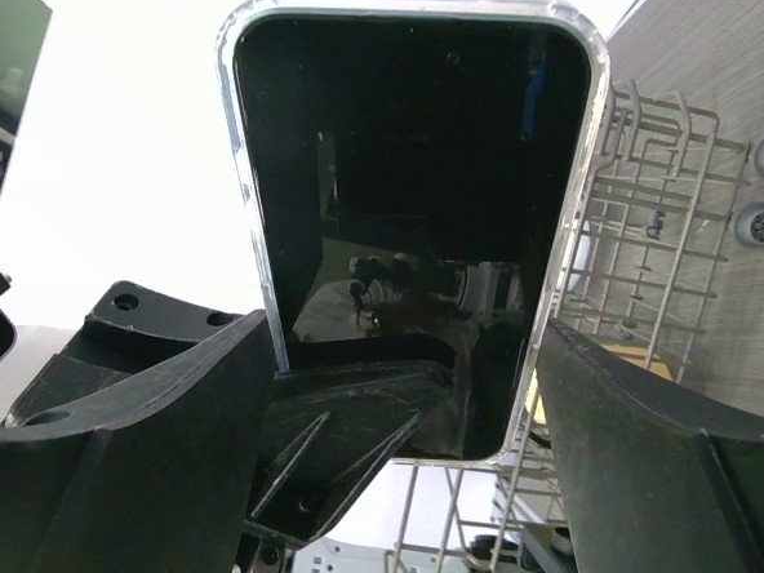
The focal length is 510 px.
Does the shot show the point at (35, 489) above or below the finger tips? below
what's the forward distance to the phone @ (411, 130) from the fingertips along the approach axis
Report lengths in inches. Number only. 0.4
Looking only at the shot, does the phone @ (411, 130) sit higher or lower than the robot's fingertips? higher
